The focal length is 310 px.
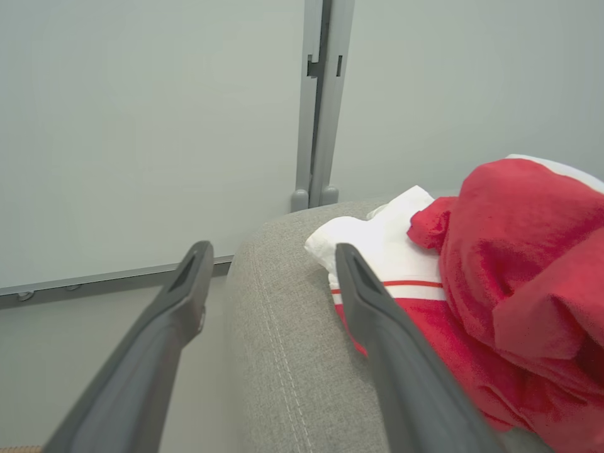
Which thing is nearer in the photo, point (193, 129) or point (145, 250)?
point (193, 129)

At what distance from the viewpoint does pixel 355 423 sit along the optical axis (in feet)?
0.651

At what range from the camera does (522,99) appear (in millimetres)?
726

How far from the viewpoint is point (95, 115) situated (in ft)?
1.534

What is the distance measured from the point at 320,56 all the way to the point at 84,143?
0.440m

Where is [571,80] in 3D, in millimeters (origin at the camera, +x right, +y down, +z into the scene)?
(608, -330, 741)

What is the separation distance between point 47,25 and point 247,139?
34.8 cm

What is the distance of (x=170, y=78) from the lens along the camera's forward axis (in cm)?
47.9

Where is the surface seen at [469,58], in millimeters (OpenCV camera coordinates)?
(326, -328, 631)

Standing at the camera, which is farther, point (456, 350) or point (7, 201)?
point (7, 201)

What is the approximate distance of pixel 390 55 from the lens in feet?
1.898

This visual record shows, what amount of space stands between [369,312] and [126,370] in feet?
0.195

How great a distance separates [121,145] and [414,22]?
563mm

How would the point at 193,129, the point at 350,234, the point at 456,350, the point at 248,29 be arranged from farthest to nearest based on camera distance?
1. the point at 193,129
2. the point at 248,29
3. the point at 350,234
4. the point at 456,350

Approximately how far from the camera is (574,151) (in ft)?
2.891

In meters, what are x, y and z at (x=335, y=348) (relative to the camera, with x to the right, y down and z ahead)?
(0.025, 0.093, 0.237)

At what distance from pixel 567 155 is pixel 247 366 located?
1020mm

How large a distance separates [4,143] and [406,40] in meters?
0.718

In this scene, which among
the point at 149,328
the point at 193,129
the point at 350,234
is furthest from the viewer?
the point at 193,129

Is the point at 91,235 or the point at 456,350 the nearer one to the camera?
the point at 456,350

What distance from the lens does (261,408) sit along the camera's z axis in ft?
0.775

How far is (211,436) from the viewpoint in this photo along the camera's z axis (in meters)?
0.468

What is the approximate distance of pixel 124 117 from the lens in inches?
19.09
